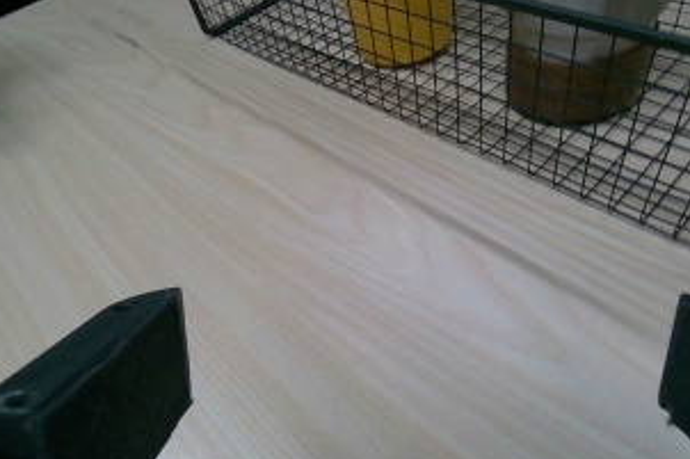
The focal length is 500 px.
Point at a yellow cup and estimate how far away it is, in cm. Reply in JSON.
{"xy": [403, 23], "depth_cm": 27.9}
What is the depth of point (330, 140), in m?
0.271
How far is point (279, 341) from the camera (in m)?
0.196
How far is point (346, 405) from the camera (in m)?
0.175
